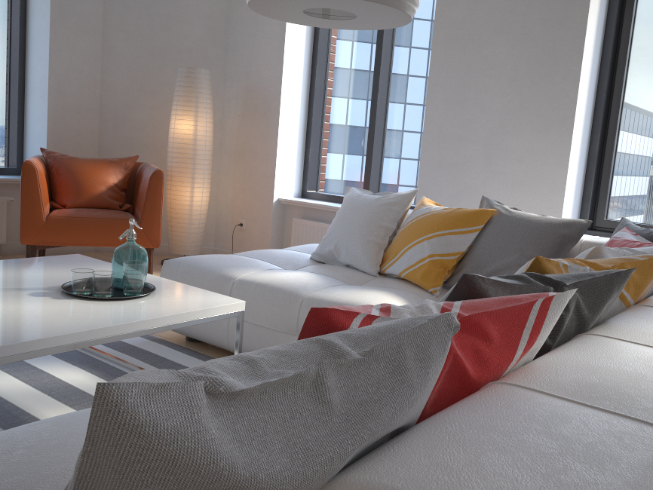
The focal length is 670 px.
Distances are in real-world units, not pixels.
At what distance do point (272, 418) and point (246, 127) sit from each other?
16.5 ft

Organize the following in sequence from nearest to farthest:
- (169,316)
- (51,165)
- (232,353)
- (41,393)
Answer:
(169,316)
(41,393)
(232,353)
(51,165)

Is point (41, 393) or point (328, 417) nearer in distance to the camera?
point (328, 417)

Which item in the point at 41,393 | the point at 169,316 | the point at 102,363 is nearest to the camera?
the point at 169,316

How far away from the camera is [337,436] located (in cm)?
66

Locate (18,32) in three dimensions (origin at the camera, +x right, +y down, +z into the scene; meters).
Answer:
(-2.41, -1.66, 5.26)

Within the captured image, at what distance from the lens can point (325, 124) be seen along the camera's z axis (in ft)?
18.2

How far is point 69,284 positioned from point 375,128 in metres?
3.13

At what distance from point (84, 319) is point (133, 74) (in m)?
3.89

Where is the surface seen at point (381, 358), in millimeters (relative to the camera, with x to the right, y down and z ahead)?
(62, 128, 756)

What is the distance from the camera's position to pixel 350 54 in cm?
536

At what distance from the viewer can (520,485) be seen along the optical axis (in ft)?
2.08

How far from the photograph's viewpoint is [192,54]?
554 centimetres

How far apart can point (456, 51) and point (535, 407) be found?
12.4 ft

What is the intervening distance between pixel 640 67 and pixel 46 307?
3626 millimetres

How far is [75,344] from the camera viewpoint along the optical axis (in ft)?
6.39

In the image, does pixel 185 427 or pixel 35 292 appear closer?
pixel 185 427

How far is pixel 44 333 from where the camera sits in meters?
1.90

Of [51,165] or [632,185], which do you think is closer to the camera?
[632,185]

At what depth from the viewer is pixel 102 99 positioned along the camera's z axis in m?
5.51

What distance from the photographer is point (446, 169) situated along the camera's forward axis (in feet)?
14.4

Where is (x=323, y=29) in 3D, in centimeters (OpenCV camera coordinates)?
(-2, -176, 542)

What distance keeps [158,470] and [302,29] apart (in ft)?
16.9
